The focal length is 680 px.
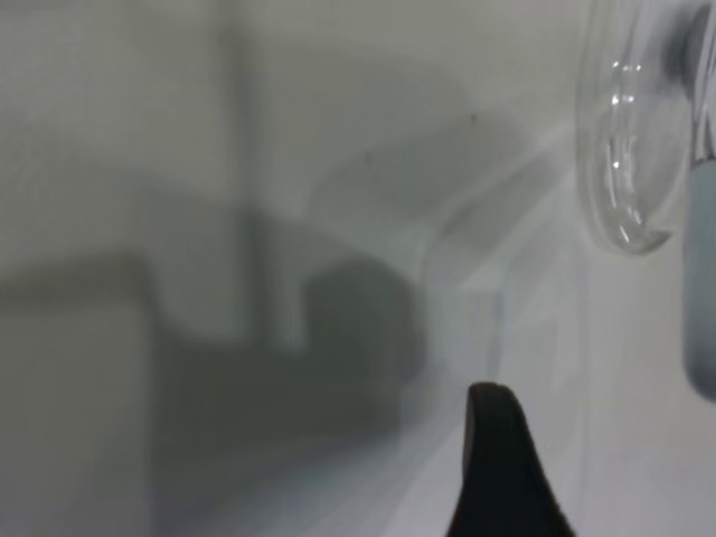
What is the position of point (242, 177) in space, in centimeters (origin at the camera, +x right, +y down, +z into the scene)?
(-1.8, -1.5, 10.2)

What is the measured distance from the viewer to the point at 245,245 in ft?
0.346

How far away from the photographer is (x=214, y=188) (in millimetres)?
99

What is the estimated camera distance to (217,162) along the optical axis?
0.098 meters

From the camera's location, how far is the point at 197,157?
0.096 meters

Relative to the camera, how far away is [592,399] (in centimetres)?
21.7

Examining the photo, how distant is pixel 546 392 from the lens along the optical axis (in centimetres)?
19.2

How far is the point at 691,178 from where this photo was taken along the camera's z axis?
0.240m

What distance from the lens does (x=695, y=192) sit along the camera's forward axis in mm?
243
